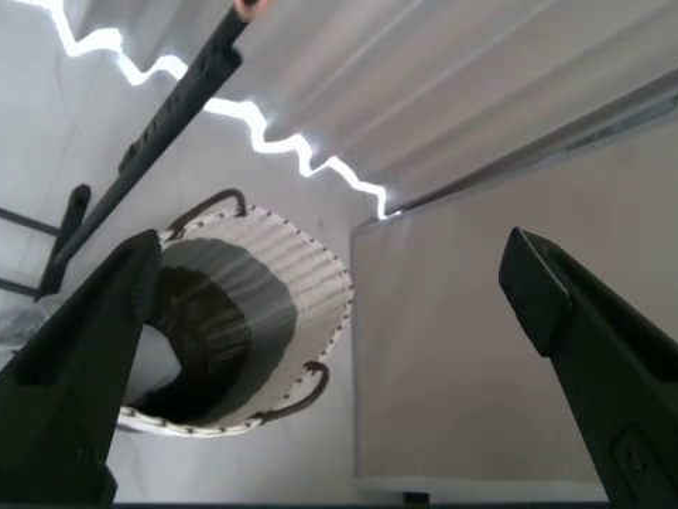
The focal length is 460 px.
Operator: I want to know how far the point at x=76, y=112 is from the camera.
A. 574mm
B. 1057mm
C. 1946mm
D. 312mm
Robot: B
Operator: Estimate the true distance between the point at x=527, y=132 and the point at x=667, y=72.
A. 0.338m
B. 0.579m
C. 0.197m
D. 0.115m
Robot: A
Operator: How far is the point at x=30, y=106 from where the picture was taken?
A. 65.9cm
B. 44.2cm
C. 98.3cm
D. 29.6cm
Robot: C
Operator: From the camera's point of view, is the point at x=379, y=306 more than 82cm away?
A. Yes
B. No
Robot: A
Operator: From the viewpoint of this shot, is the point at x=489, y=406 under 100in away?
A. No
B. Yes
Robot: B
